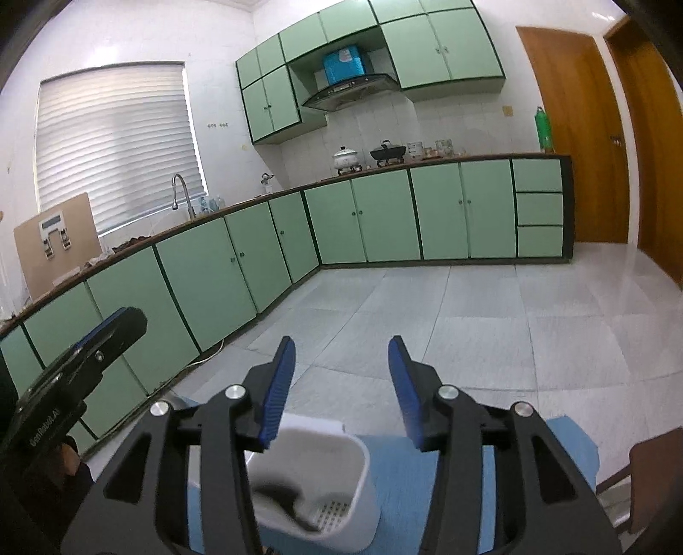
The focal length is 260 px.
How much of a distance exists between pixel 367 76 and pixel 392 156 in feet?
2.232

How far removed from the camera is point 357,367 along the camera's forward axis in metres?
1.092

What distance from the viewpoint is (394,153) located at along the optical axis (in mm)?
1849

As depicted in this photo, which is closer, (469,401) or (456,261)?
(469,401)

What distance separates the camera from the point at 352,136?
7.235ft

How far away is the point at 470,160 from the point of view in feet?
4.660

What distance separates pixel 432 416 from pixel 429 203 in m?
1.811

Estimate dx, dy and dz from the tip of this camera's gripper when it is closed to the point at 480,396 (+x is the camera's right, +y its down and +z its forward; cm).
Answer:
(48.3, 37.6, 63.5)

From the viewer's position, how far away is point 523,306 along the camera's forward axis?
1135 millimetres

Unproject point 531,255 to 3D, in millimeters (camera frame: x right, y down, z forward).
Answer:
(1311, -165, 1466)

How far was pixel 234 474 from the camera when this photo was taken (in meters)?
0.048

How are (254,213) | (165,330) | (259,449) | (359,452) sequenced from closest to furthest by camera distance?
(259,449)
(359,452)
(165,330)
(254,213)

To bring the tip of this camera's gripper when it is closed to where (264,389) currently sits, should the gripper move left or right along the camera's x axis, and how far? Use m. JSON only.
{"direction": "left", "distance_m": 0.029}

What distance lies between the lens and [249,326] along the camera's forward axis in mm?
1650

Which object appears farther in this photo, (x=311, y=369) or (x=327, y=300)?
(x=327, y=300)

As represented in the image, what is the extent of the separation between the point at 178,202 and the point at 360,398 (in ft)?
5.972

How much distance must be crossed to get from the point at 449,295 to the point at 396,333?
1.457 feet

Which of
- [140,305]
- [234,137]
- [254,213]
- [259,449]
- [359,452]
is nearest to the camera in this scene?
[259,449]

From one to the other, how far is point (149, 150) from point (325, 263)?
71.15 inches

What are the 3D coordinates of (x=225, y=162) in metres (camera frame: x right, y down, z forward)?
(-1.039, -1.043, 2.000)

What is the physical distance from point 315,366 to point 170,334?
0.797 meters

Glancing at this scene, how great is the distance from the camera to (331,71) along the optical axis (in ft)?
5.611

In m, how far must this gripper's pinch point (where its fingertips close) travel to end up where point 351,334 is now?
1.235

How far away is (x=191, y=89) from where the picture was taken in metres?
1.551

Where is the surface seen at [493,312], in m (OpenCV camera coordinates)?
(0.777, 0.170, 1.179)

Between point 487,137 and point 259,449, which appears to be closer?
point 259,449

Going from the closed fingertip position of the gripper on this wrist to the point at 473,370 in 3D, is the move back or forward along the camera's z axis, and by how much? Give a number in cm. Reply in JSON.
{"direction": "forward", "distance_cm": 75.5}
